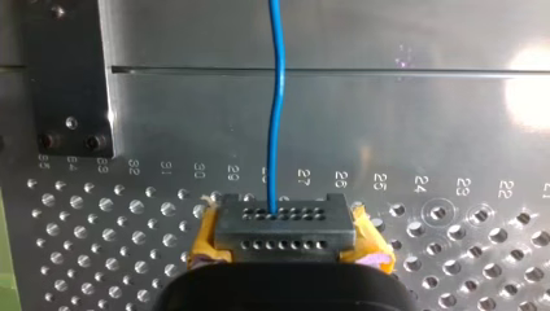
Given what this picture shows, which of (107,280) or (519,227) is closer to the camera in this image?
(519,227)

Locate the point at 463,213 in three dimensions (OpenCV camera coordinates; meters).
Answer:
(0.095, 0.024, 0.200)

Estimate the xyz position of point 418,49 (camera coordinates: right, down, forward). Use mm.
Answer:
(67, -55, 185)

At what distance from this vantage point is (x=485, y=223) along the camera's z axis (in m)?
0.199

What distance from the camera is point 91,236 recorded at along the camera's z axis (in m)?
0.247

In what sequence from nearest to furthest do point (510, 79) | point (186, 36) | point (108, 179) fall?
point (510, 79) < point (186, 36) < point (108, 179)

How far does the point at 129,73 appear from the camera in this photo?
215 millimetres

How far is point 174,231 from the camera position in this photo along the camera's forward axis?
235 millimetres

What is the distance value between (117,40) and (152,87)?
0.030m

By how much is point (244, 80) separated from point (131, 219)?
0.363 ft

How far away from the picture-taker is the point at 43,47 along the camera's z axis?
21.7 centimetres

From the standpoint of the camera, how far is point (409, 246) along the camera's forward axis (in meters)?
0.210

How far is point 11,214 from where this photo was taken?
0.254 metres

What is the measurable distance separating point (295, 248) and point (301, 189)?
0.351ft

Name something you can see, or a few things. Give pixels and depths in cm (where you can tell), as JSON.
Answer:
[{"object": "dark plate", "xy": [66, 78], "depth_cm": 21.8}, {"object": "blue cable", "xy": [282, 97]}]

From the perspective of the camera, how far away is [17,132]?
0.237 m

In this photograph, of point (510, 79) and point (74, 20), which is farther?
point (74, 20)

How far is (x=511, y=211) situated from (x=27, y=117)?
0.895 feet
